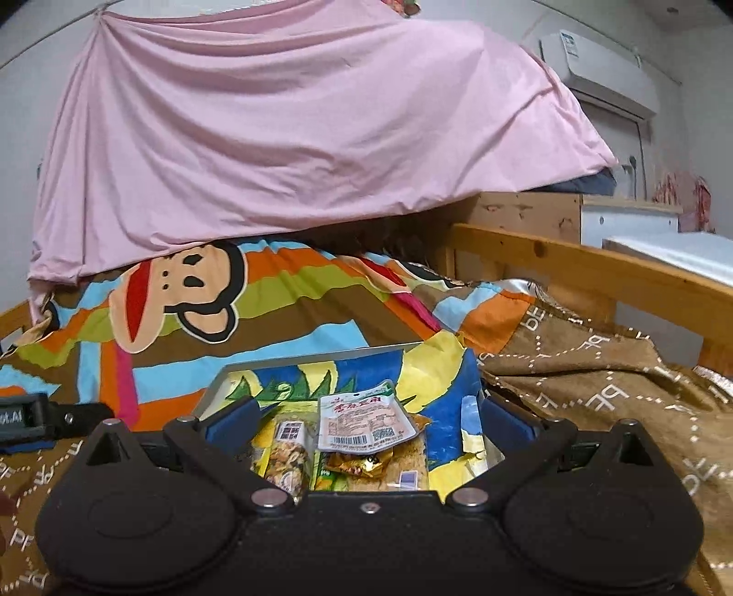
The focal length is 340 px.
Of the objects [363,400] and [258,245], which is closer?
[363,400]

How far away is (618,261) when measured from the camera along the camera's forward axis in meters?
0.32

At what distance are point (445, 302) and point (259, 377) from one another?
0.995ft

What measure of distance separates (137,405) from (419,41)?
35.57 inches

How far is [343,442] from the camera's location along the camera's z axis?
30.2 centimetres

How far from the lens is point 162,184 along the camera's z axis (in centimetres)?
69.3

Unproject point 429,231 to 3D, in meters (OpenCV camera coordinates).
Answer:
(0.146, -0.213, 0.831)

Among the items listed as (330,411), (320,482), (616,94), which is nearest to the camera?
(320,482)

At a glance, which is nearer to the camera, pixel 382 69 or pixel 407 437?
pixel 407 437

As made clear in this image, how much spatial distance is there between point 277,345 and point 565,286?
0.45 metres

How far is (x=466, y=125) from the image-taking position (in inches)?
24.50

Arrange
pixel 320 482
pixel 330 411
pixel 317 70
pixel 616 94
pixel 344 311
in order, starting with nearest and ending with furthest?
1. pixel 320 482
2. pixel 330 411
3. pixel 344 311
4. pixel 317 70
5. pixel 616 94

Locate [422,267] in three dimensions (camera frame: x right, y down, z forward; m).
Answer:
(0.107, -0.102, 0.704)

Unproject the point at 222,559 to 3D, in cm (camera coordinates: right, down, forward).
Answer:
(-2.3, 3.7, 3.9)

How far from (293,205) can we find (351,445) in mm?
540

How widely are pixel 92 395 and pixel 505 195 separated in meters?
0.81

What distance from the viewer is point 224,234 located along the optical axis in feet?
2.22

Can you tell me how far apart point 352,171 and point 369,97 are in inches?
6.78

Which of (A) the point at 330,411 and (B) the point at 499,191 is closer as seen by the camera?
(A) the point at 330,411

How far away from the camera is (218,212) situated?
2.237 ft

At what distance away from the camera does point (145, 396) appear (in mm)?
451

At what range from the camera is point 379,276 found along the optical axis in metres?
0.63

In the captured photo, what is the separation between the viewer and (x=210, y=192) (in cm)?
67.9
